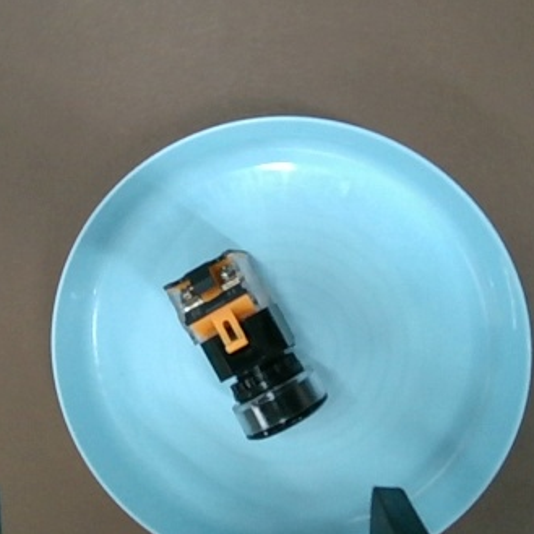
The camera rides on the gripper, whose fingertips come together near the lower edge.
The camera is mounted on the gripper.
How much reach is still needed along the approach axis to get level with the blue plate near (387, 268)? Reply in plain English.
Roughly 8.8 cm.
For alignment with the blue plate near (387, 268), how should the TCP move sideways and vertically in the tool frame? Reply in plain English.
The move is 7.4 cm to the right and 6.0 cm up.
